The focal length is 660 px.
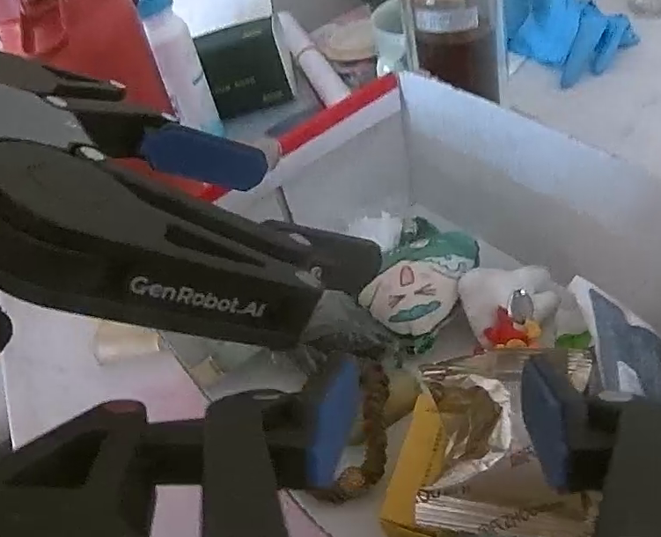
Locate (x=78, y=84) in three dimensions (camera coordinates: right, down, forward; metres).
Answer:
(-0.091, -0.062, 0.214)

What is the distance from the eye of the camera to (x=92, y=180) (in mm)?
149

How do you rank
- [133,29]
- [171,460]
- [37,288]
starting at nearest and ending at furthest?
[171,460]
[37,288]
[133,29]

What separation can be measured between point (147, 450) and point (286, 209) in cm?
31.1

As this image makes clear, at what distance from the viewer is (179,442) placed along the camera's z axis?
9.0 cm

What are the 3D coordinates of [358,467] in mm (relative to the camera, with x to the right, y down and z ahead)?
(12, 102, 327)

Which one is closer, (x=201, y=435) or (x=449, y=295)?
(x=201, y=435)

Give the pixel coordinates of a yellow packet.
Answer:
(408, 464)

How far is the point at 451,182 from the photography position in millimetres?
413

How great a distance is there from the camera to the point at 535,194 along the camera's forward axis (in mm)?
355

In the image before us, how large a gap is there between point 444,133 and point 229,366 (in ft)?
0.638

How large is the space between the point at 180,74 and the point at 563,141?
0.325 m

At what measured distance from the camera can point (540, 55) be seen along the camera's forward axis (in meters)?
0.547

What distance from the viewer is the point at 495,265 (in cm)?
40.1

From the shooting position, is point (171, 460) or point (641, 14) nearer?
point (171, 460)

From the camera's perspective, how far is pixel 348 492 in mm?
321

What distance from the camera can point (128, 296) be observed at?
13.8 centimetres

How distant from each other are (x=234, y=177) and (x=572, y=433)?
185 millimetres
